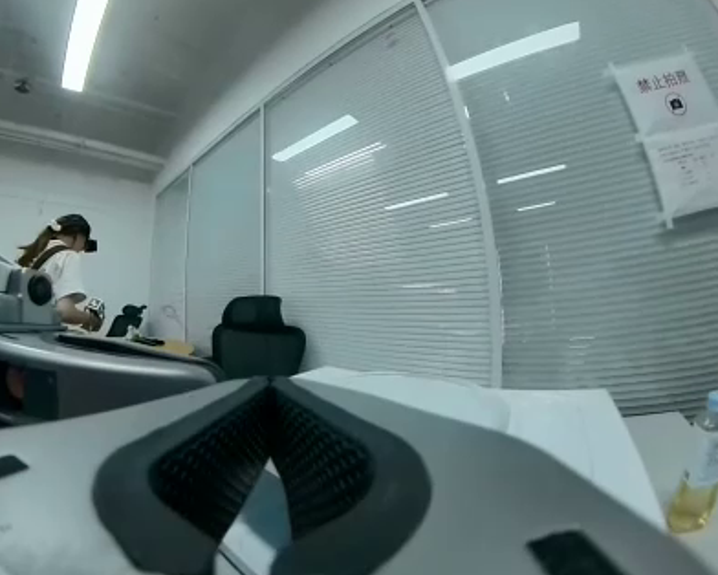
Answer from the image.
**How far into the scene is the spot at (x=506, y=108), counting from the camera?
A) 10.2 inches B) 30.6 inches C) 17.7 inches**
B

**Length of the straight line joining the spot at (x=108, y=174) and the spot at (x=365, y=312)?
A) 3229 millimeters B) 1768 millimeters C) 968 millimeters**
A

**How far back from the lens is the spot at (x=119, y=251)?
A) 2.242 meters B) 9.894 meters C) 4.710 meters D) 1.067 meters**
A

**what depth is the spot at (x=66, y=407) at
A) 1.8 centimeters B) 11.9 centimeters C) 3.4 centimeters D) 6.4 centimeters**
D

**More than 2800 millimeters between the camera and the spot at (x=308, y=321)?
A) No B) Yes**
A

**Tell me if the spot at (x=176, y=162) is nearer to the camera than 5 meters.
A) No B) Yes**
B

